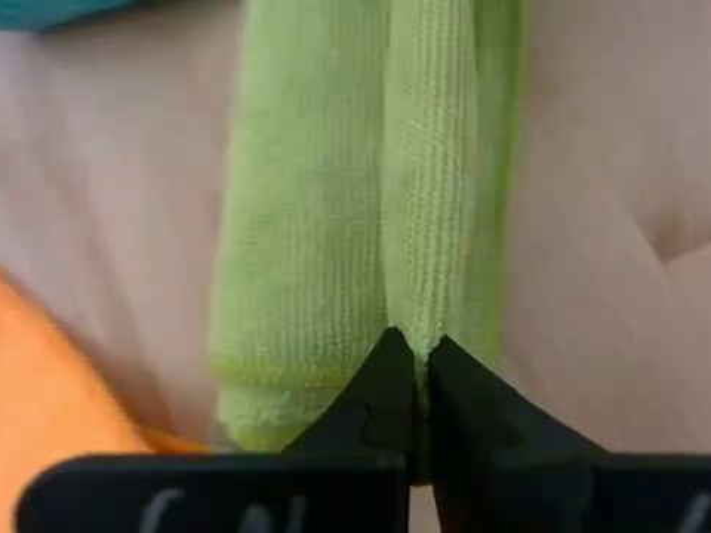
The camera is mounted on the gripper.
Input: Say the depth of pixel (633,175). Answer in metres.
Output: 0.125 m.
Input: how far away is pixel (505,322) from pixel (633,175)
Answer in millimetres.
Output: 51 mm.
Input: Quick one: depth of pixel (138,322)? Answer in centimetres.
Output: 14.9 cm.
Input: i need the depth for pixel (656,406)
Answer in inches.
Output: 4.6 in.
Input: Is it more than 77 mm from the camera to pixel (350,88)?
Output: Yes.
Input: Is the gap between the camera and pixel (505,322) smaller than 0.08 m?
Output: No.
